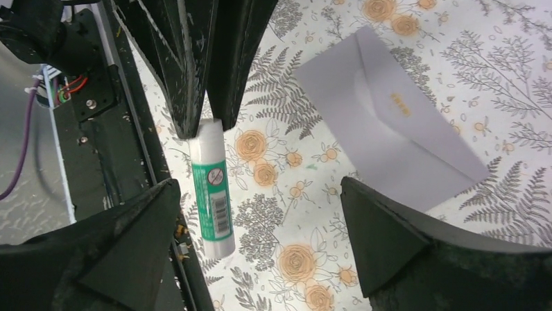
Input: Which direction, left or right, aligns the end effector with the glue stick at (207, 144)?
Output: I'd say left.
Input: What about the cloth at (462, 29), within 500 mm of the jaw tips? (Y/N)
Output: Y
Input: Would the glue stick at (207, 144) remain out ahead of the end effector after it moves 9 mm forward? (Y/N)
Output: Y
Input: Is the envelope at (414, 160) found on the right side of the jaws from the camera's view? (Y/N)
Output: Y
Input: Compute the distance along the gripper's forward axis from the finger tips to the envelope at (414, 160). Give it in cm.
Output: It's 11.6 cm.
